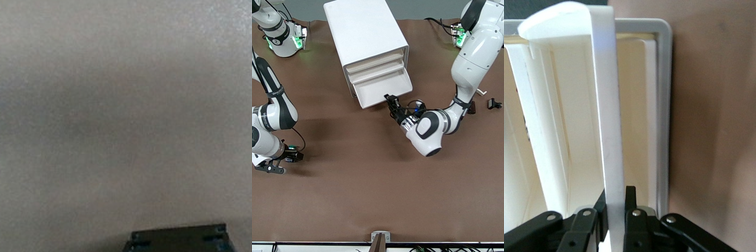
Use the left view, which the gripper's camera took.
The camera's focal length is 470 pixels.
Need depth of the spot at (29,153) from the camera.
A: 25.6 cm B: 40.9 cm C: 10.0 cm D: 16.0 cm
D
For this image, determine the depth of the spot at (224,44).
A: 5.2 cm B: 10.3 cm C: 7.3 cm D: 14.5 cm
D
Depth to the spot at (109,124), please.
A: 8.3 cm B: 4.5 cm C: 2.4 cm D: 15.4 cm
D
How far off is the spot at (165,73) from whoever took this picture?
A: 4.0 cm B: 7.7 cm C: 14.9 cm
C
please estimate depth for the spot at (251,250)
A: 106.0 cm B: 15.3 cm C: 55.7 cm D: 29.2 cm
B
